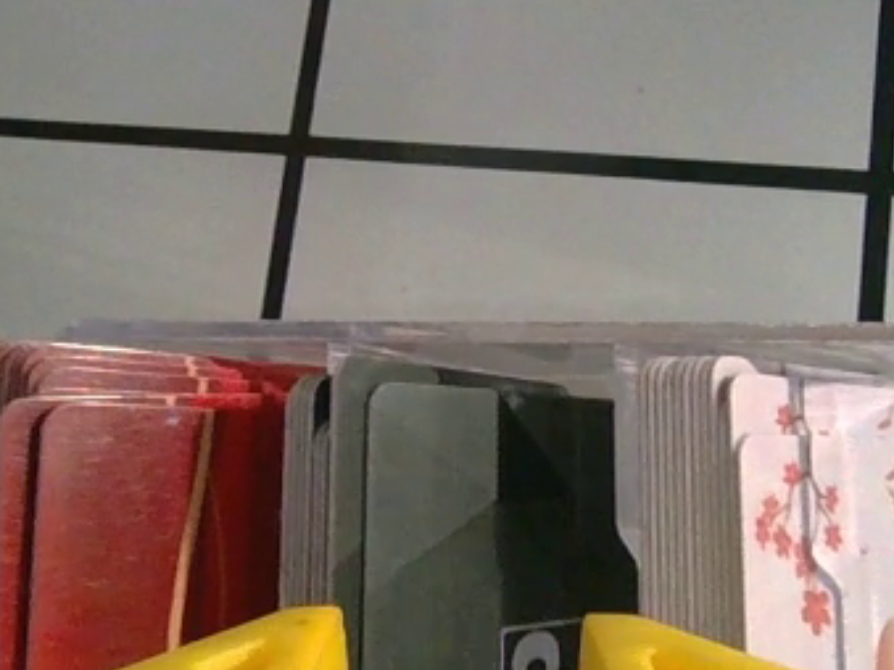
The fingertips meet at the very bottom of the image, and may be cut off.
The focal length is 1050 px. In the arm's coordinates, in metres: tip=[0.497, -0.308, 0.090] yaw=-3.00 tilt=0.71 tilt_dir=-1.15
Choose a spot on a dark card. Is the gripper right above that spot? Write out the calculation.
Dark card: at (447, 505)
Spot straight below the gripper: (507, 640)
Error right in the picture ≈ -0.006 m
Error up in the picture ≈ 0.014 m
Picture right, in the arm's axes = (cos(yaw), sin(yaw)) = (cos(-3.00), sin(-3.00)) = (-0.990, -0.141)
Picture up, in the arm's axes = (-sin(yaw), cos(yaw)) = (0.141, -0.990)
Move = error right · picture right + error up · picture up = -0.006 · (-0.990, -0.141) + 0.014 · (0.141, -0.990) = (0.008, -0.013) m
New position = tip + move = (0.497, -0.308) + (0.008, -0.013) = (0.505, -0.321) m
Length of the move = √(0.008² + (-0.013)²) = 0.015 m
Lined up (within 0.02 m)? 0.015 < 0.02, so yes
